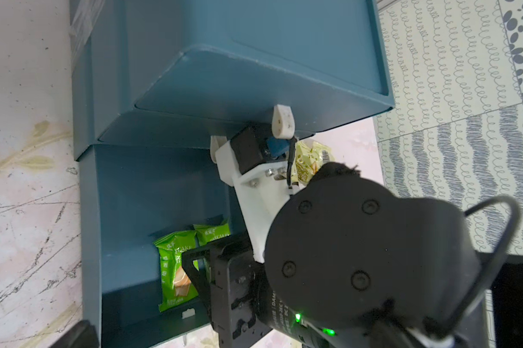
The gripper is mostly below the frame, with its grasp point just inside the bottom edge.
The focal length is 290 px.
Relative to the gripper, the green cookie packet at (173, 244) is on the left.
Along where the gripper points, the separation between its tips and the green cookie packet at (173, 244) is 181 millimetres.
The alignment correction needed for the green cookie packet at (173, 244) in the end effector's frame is 66 millimetres to the left and 116 millimetres down.
